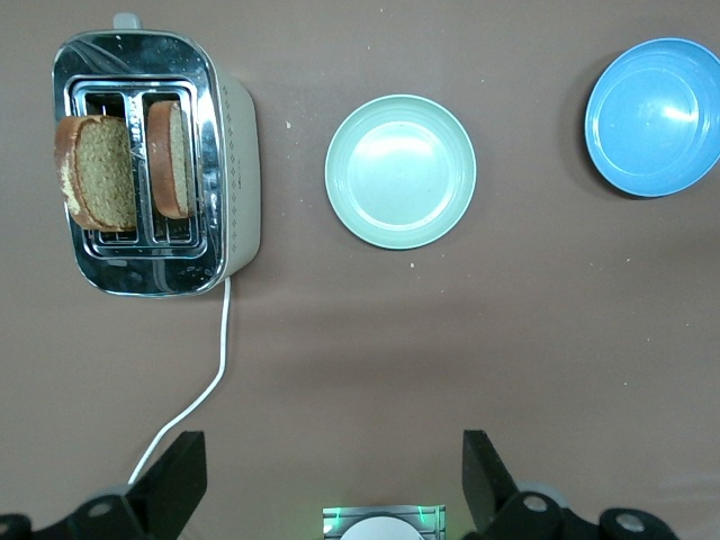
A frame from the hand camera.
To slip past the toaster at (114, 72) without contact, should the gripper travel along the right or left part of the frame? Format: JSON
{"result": "right"}
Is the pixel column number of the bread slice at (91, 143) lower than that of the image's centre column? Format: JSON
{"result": "yes"}
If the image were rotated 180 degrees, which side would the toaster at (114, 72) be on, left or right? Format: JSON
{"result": "right"}
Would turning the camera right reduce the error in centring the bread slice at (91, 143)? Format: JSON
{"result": "no"}
